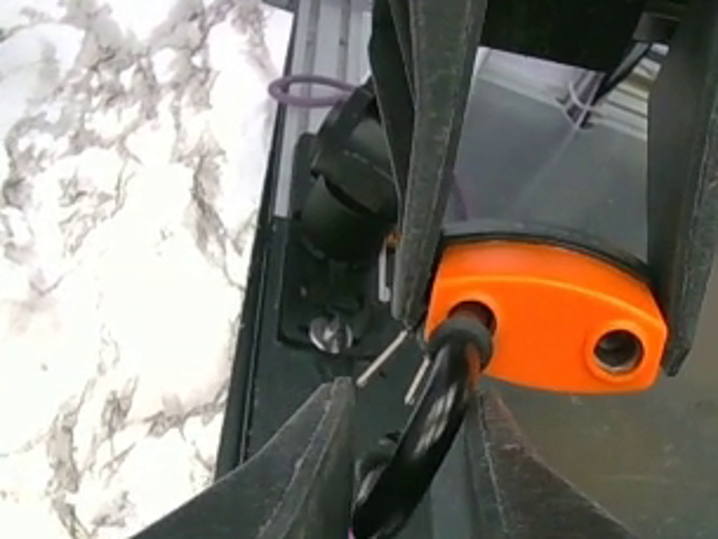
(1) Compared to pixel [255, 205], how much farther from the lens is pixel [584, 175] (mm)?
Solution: 185
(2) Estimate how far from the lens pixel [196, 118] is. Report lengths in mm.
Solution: 714
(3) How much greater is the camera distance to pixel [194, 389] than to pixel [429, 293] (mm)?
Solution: 400
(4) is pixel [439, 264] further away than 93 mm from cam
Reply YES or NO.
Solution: YES
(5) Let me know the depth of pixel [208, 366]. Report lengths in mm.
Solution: 589
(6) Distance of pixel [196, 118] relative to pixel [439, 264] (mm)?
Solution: 567
